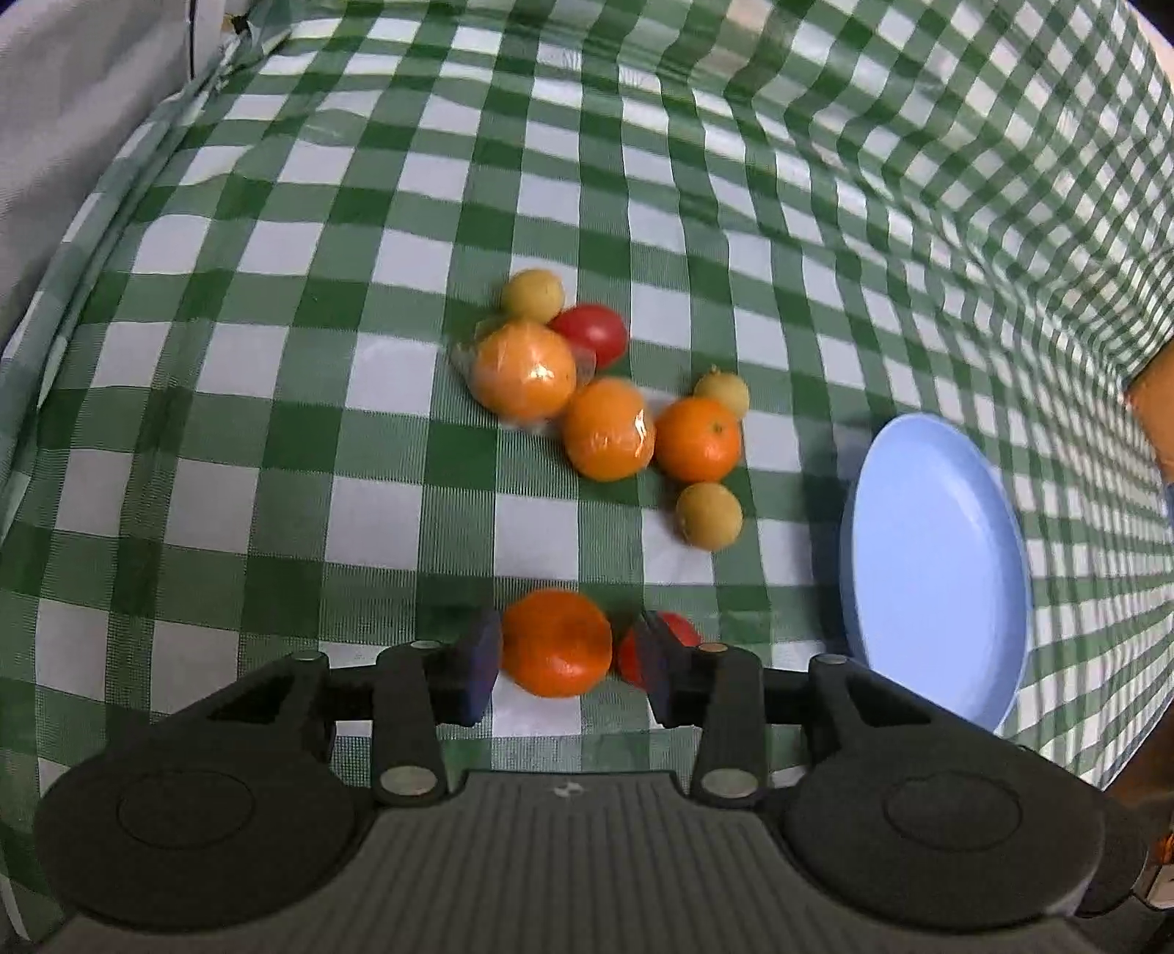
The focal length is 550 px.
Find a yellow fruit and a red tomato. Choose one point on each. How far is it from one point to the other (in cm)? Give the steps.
Yellow fruit: pixel (706, 511), depth ≈ 21.4 cm
Red tomato: pixel (596, 329), depth ≈ 21.7 cm
Gap across the image ≈ 8.6 cm
Depth gap = 21.7 − 21.4 = 0.3 cm
Straight-line distance = √(gap across the image² + depth gap²) = √(8.6² + 0.3²) = 8.6 cm
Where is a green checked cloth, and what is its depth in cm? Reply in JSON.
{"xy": [878, 210], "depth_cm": 36.7}
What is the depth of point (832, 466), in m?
0.272
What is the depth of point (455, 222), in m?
0.233
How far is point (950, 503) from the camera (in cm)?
29.5
